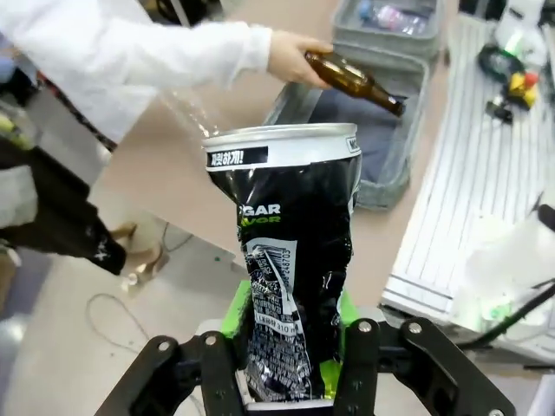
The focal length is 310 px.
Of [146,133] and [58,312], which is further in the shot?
[58,312]

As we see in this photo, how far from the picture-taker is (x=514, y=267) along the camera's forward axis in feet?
1.394

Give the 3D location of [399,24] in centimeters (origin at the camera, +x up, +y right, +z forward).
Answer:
(44.5, 28.9, 61.4)

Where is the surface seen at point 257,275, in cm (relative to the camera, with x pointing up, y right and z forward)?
(-2.1, -0.7, 10.6)

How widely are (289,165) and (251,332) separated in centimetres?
7.1

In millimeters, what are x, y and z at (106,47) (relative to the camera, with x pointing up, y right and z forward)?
(279, -288, 423)

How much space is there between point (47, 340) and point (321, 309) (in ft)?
5.537

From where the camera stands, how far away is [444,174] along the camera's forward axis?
61.9 centimetres

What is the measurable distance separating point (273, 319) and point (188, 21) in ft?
8.781

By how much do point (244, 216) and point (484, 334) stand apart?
584 mm

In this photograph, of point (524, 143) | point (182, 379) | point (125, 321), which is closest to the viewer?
point (182, 379)

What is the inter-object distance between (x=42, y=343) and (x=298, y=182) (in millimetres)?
1745

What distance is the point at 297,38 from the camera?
0.437 metres

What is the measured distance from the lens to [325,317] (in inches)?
4.31

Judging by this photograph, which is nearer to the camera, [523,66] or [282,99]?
[282,99]

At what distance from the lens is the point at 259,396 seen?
11.6cm

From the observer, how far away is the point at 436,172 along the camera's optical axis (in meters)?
0.625

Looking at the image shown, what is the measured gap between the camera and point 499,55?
2.343ft

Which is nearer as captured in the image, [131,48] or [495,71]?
[131,48]

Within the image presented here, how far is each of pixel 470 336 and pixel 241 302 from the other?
0.568 m

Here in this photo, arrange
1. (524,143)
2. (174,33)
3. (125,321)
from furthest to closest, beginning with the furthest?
(125,321)
(524,143)
(174,33)

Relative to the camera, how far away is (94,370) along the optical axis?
3.562 feet

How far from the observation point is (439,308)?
51.8 cm
